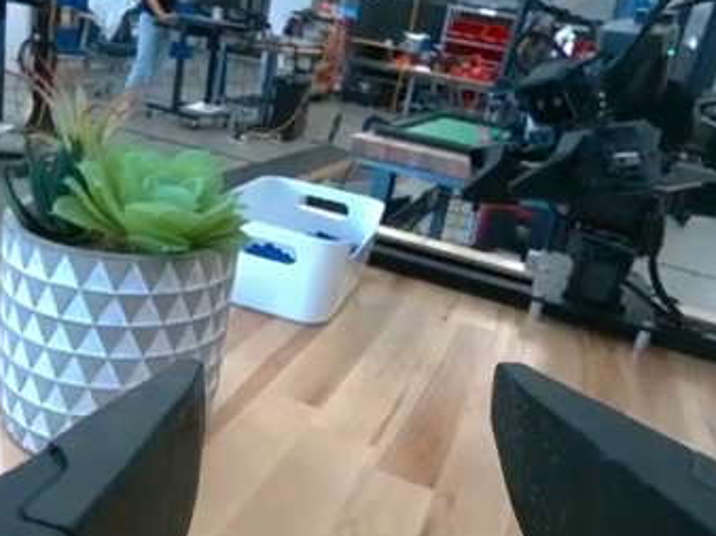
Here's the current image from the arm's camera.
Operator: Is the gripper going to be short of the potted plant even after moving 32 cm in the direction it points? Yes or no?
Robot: no
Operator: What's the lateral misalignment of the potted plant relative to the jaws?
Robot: left by 10 cm
